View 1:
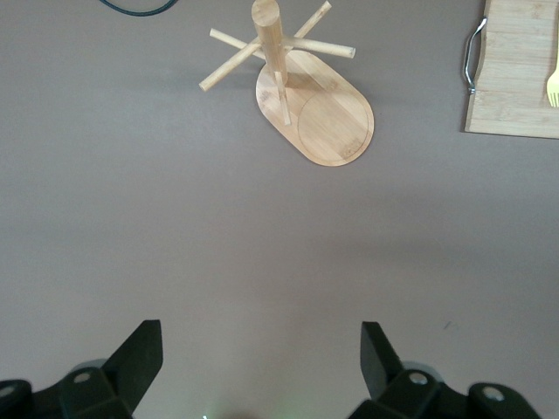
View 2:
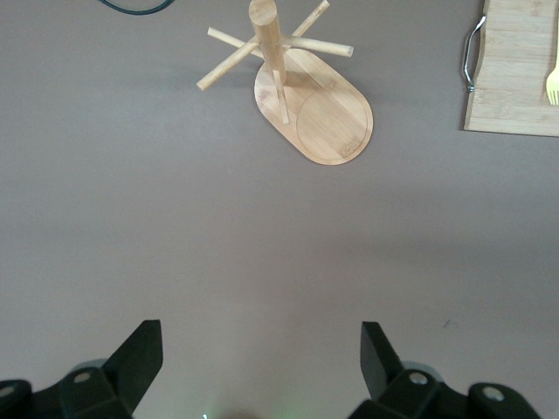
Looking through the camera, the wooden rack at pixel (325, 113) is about 56.5 cm away.
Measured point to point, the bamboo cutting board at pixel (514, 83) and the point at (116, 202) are 70.7 cm apart.
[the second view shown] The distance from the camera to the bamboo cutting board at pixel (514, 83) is 54.1 cm.
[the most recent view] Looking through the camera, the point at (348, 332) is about 65.0 cm away.
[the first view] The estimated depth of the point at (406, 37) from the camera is 55.0 cm.
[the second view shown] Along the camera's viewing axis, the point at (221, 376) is 67.7 cm out.
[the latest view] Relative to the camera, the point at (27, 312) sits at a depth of 66.0 cm.
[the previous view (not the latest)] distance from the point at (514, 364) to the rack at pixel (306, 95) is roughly 64.4 cm
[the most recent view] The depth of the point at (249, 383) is 67.8 cm.
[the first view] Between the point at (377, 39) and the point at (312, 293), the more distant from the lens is the point at (312, 293).
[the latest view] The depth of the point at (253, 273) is 63.3 cm.
